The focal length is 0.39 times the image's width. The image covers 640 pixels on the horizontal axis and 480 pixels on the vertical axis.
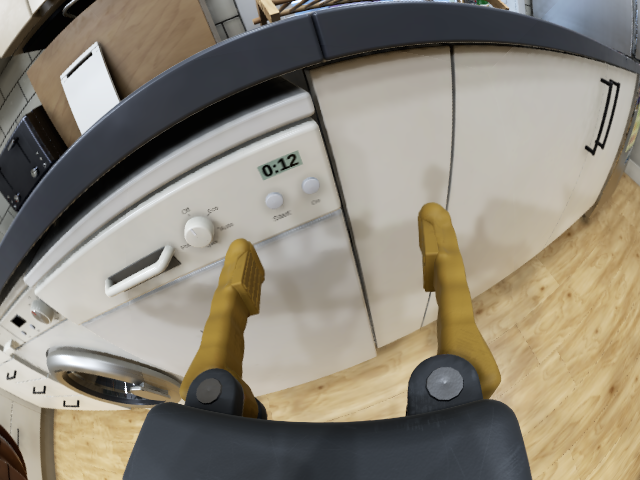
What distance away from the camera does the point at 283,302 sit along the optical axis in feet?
1.113

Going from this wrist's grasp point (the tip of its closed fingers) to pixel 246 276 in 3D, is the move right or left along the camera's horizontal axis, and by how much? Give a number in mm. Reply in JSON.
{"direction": "left", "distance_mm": 44}

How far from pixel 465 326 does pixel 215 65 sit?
189mm

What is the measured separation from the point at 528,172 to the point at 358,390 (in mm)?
797

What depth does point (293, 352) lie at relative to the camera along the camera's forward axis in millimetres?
481

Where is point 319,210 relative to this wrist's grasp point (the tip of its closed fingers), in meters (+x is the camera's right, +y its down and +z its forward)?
(-0.009, -0.031, 0.105)

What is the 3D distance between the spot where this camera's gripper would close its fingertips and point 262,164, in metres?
0.100

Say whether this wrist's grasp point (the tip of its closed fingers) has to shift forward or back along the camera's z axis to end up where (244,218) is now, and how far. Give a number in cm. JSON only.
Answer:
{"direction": "forward", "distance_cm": 8.5}

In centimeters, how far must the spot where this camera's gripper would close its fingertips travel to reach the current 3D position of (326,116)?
12.1

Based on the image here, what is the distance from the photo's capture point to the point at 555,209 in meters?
0.493

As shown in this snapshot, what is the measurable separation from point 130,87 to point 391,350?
1068mm

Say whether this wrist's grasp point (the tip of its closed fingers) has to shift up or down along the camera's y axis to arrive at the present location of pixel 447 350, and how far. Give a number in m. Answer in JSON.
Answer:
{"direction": "down", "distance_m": 0.028}

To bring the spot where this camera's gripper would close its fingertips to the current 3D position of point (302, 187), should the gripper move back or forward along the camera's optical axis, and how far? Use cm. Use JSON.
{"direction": "forward", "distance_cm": 7.8}

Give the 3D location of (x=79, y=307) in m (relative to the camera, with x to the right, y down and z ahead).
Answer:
(-0.338, 0.095, 0.221)

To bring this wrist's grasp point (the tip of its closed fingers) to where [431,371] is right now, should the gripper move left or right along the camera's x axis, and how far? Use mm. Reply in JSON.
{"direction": "right", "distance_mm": 18}

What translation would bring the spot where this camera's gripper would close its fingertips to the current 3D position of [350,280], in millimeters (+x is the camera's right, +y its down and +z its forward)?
(35, 56, 214)

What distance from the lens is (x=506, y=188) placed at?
1.114 feet

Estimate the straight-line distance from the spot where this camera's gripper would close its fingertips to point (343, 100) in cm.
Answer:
13.0

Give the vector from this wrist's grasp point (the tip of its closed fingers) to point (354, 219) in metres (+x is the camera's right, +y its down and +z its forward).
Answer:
(0.032, -0.026, 0.150)

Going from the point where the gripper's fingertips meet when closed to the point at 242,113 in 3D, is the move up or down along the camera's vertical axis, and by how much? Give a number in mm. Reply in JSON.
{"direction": "up", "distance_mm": 101}
